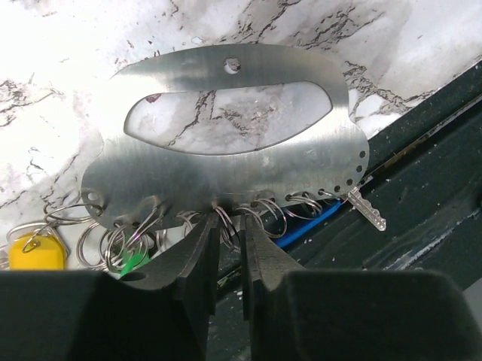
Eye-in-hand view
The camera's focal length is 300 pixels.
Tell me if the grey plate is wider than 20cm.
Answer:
Nope
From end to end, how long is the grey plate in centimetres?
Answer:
13cm
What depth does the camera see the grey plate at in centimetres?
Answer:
14cm
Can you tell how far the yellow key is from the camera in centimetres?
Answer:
14cm
